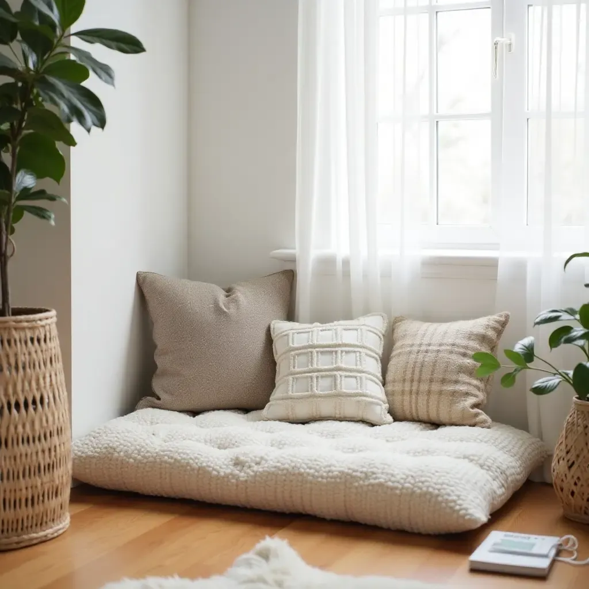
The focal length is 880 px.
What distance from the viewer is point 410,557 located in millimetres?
2004

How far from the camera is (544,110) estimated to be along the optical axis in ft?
8.66

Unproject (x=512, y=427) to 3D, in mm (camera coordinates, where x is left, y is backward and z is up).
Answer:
(-665, -2668, -405)

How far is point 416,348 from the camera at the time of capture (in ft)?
8.85

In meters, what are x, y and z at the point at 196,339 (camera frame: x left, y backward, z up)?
(0.32, -2.83, -0.14)

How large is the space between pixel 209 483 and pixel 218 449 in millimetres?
131

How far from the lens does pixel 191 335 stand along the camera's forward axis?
2.83 meters

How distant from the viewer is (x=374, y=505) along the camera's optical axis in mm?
2156

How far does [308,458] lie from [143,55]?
1.47 m

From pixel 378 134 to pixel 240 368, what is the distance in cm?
92

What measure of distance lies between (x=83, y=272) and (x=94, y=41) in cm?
77

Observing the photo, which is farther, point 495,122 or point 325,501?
point 495,122

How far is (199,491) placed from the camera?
2.36 meters

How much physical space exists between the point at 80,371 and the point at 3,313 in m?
0.51

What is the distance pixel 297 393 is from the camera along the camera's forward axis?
8.83ft

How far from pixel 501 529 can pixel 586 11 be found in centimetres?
150

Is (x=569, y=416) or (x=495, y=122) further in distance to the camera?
(x=495, y=122)

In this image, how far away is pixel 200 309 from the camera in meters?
2.85

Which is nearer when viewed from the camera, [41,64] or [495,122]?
[41,64]

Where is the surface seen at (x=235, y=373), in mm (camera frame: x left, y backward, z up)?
(190, -2818, -253)

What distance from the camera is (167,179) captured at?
3078 mm
